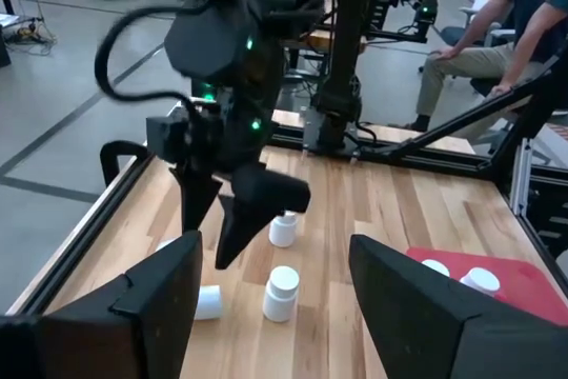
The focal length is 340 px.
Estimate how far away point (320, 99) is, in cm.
68.6
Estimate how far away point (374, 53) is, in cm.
393.6
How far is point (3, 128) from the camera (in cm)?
228.4
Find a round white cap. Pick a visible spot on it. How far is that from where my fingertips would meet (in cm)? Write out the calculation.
Where the fingertips would meet: pixel (282, 252), depth ≈ 11.0 cm
Round white cap: pixel (284, 278), depth ≈ 41.5 cm
Ahead = object depth − fingertip depth = 41.5 − 11.0 = 30.5 cm
Right of the fingertips ≈ 3.1 cm
Down from the fingertips ≈ 8.5 cm
Total distance = √(ahead² + right² + down²) = √(30.5² + 3.1² + 8.5²) = 31.8 cm
